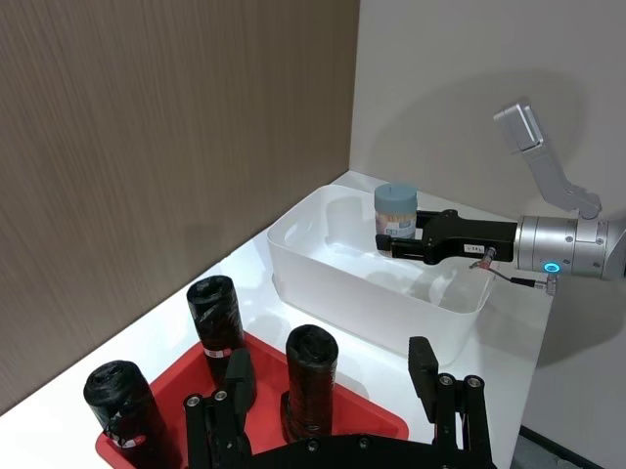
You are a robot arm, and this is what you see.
[request] Could a parallel gripper set to 2 cm close around the pale blue lid?
[reply] Nope.
[request] What distance is the pale blue lid from the camera at? (Unit: centimeters)
[reply] 44.1
[request] Say the depth of the white box. (Unit: centimeters)
[reply] 49.4
